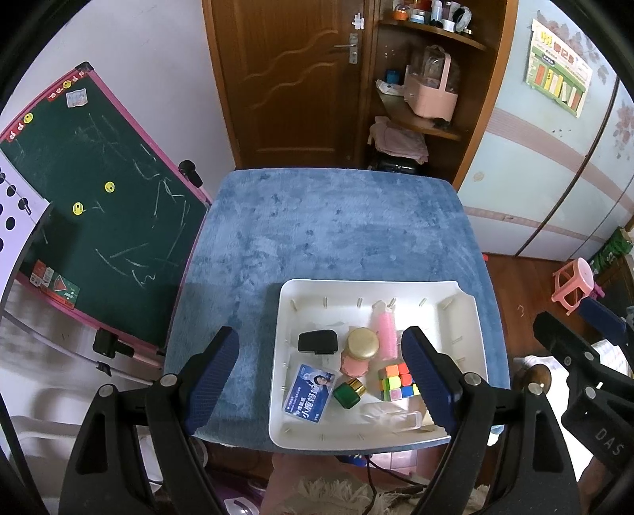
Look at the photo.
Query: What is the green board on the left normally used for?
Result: It is normally used for writing and drawing on with chalk.
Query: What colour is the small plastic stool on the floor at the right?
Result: The small stool is pink.
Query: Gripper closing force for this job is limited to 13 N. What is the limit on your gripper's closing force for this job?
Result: 13 N
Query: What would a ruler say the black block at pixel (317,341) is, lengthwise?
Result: 5.9 cm
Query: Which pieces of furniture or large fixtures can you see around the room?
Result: I can see a table, a door, open corner shelves, a chalkboard, sliding wardrobe-style panels and a small stool.
